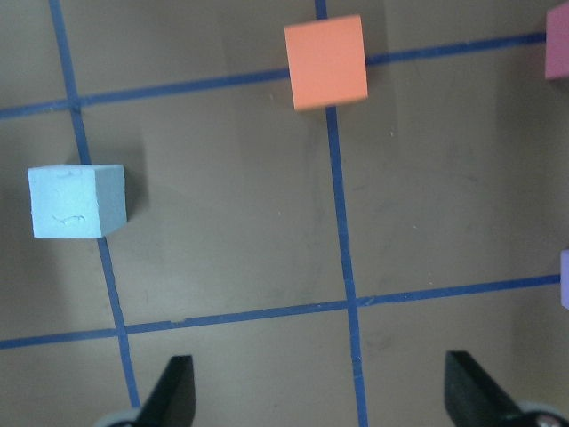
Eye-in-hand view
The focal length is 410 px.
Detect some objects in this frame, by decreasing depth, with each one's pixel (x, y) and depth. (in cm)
light blue cube: [68, 201], 34.7 cm
orange cube: [326, 62], 32.0 cm

